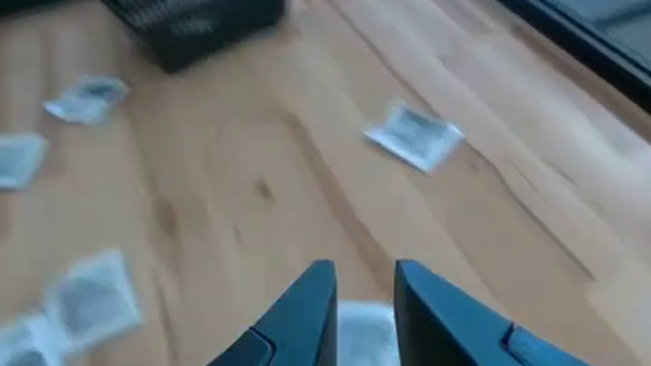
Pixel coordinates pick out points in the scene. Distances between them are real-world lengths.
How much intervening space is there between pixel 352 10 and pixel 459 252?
0.295 m

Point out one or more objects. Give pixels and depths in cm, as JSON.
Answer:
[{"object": "desk", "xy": [295, 153], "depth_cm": 38.7}]

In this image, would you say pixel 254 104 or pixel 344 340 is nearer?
pixel 344 340

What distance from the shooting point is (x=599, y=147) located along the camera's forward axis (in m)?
0.364

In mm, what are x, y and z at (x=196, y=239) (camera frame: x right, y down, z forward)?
(-83, 36, 339)

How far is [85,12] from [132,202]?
11.99 inches

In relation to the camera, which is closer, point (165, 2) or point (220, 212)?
point (220, 212)

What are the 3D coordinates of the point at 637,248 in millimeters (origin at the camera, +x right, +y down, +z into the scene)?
(182, 38, 306)

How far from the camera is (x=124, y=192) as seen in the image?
1.226 ft

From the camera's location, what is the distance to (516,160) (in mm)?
363

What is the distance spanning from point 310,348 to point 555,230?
28.9 centimetres

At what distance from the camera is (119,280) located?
1.053ft

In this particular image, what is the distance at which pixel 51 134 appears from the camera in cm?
42.8

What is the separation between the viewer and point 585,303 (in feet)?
0.937

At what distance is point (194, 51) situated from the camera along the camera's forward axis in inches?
18.29

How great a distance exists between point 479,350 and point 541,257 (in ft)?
0.859

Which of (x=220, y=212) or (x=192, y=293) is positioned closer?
(x=192, y=293)

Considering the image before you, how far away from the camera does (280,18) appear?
0.500m
